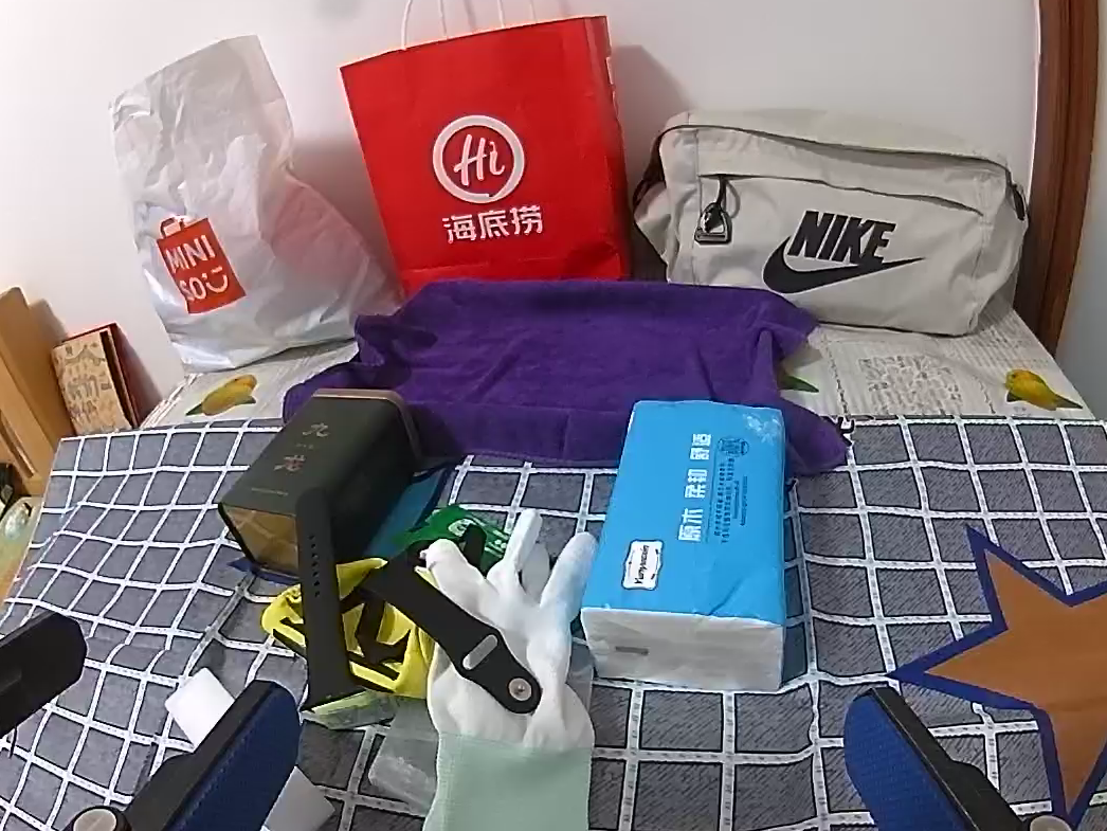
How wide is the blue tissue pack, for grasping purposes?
0.084 metres
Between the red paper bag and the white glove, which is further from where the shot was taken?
the red paper bag
